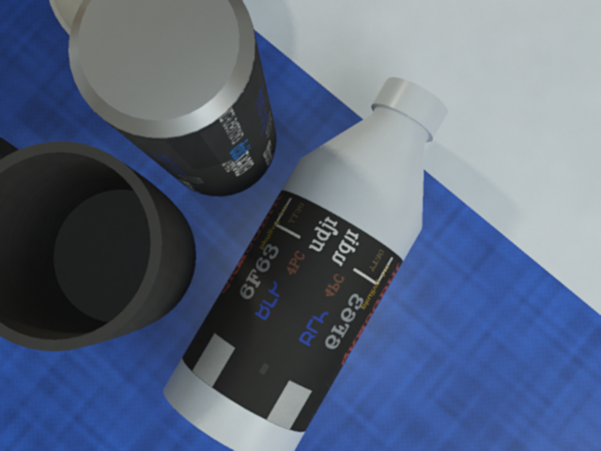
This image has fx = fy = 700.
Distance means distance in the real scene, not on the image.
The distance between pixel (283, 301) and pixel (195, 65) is 10 cm.
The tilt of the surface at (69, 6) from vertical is 37 degrees.
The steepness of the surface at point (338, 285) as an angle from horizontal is 21 degrees.
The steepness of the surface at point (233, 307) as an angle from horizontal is 43 degrees.
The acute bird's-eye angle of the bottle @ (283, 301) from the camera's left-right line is 60 degrees.
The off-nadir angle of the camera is 5 degrees.
